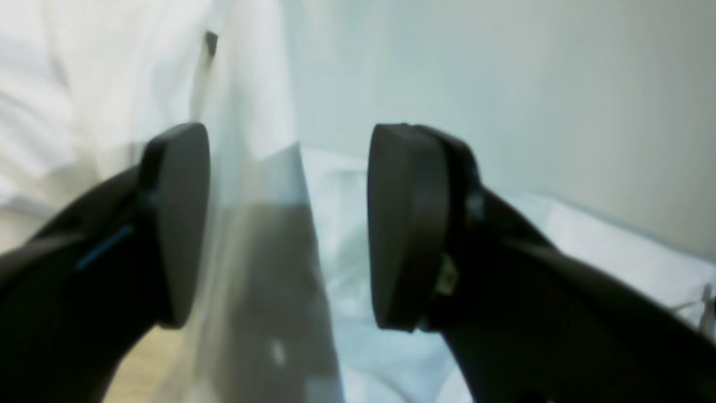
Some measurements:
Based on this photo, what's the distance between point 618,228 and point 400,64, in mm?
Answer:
165 millimetres
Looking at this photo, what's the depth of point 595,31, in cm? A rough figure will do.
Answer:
27 centimetres
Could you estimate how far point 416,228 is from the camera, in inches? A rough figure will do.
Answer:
3 inches
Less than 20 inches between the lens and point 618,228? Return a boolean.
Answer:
true
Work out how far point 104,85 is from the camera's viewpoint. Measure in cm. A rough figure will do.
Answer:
14 centimetres
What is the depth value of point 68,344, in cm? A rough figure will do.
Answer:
7 centimetres
